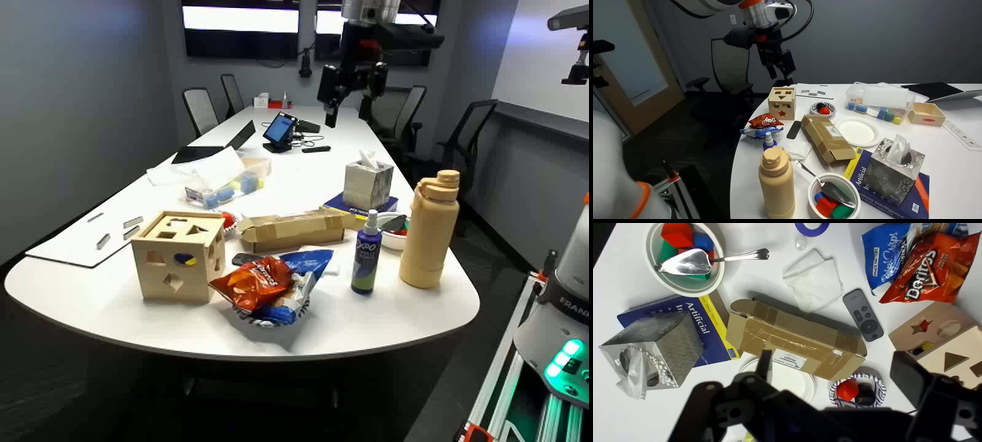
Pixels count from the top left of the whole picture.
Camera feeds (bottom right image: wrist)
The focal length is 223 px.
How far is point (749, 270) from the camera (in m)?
0.48
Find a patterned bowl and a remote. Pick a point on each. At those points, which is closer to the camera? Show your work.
Patterned bowl: at (880, 384), depth: about 58.0 cm
Remote: at (863, 313), depth: about 50.8 cm
Comparison: 50.8 < 58.0
Closer: remote
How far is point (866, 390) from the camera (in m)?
0.59
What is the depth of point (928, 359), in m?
0.41
